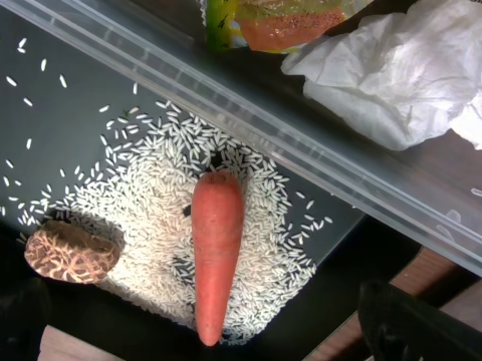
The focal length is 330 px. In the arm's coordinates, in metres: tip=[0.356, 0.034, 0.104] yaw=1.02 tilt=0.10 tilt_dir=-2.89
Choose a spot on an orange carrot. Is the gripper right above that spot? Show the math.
Orange carrot: pixel (217, 200)
Spot straight below the gripper: (215, 181)
Error right in the image ≈ 0.002 m
Error up in the image ≈ -0.008 m
Image right, in the arm's axes = (cos(yaw), sin(yaw)) = (cos(1.02), sin(1.02)) = (0.523, 0.852)
Image up, in the arm's axes = (-sin(yaw), cos(yaw)) = (-0.852, 0.523)
Move = error right * image right + error up * image up = 0.002 * (0.523, 0.852) + (-0.008) * (-0.852, 0.523) = (0.008, -0.002) m
Goal = tip + move = (0.356, 0.034) + (0.008, -0.002) = (0.364, 0.032) m
Distance to move = sqrt(0.008^2 + (-0.002)^2) = 0.008 m
Lined up (within 0.02 m)? 0.008 < 0.02, so yes
